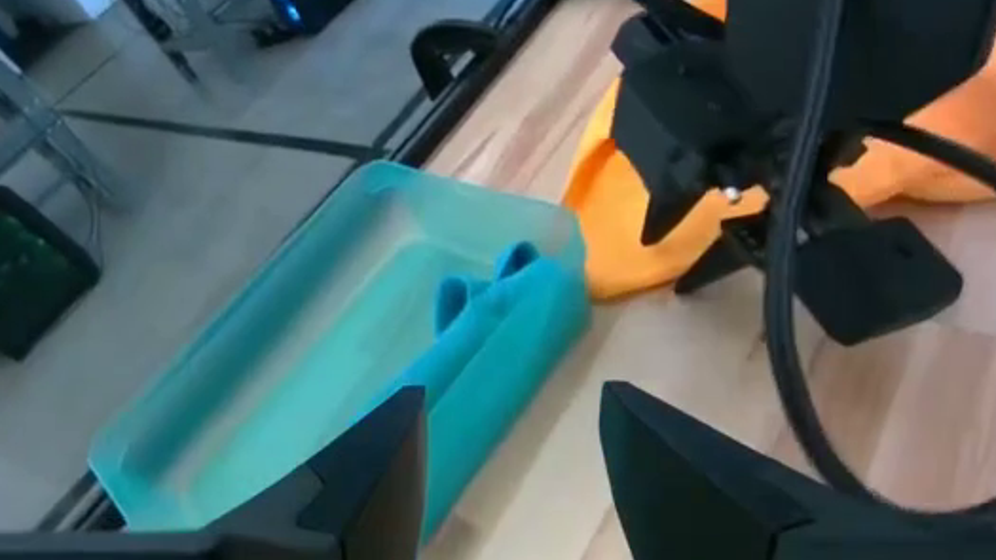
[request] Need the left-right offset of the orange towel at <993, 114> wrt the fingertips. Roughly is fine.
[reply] Just about 24 cm right.
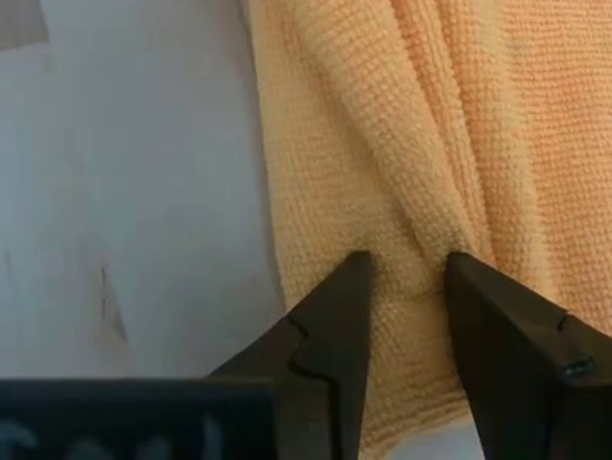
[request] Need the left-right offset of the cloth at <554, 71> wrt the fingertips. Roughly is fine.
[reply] Just about 4 cm right.
